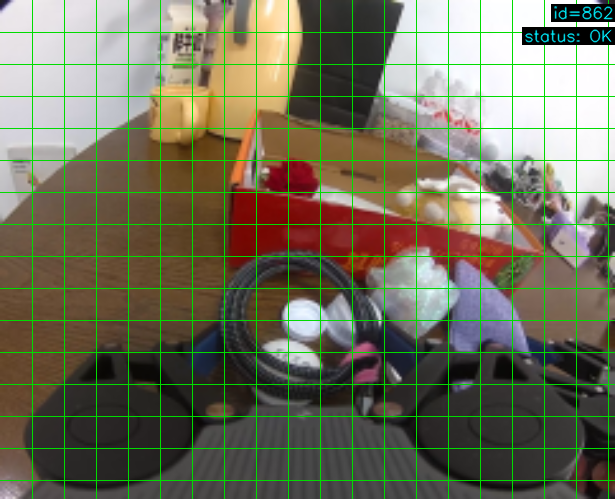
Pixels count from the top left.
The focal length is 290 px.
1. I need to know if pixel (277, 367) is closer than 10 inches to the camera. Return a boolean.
true
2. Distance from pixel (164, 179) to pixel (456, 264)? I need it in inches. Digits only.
12.5
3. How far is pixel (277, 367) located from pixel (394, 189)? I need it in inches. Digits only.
14.1
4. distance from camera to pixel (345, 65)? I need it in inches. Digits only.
18.3
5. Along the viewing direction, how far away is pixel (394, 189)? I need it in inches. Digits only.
16.4
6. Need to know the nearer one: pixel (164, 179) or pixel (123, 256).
pixel (123, 256)
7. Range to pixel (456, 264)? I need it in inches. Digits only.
8.9
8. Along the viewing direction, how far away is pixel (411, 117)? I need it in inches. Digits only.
19.9
